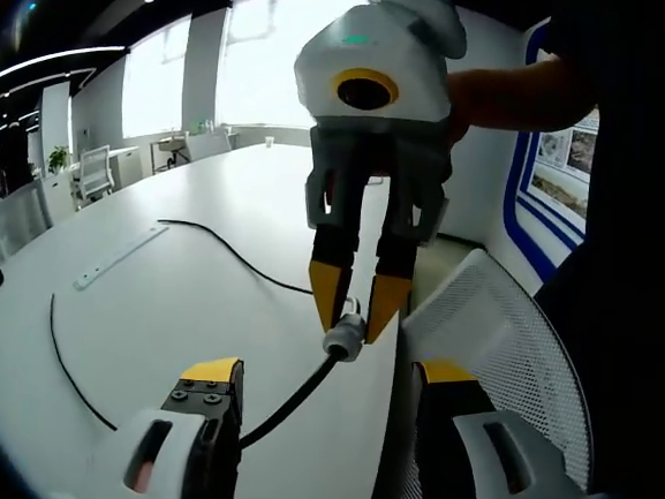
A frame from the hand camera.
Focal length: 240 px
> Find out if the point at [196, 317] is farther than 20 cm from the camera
yes
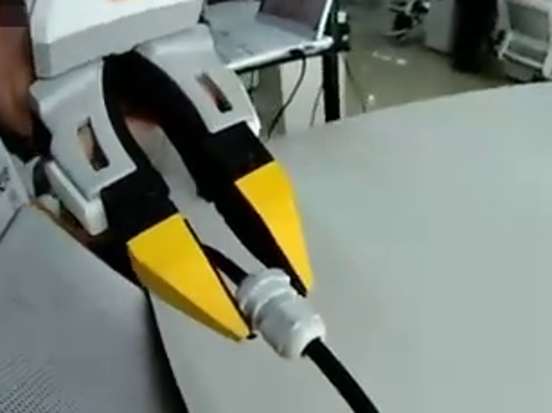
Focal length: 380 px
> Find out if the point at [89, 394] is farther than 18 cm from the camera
yes
